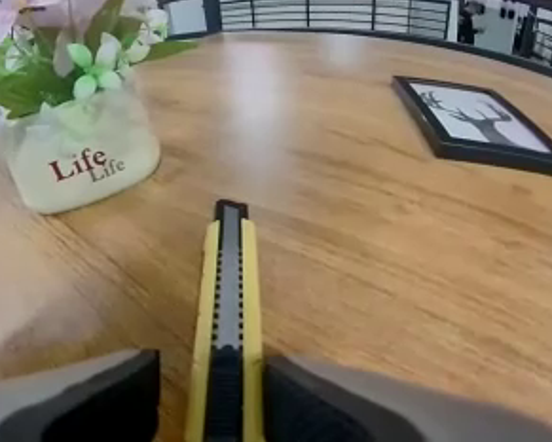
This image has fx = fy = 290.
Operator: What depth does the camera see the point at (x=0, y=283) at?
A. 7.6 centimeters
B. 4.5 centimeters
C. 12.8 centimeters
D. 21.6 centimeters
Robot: C
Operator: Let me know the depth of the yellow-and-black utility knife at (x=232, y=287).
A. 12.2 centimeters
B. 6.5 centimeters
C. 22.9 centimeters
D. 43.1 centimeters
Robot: A
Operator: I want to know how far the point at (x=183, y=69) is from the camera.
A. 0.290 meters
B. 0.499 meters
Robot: B
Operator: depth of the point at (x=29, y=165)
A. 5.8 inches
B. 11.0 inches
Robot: A
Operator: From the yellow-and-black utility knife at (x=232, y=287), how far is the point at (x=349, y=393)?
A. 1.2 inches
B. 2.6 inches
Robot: B
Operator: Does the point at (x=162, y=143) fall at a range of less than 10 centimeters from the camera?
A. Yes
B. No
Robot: B
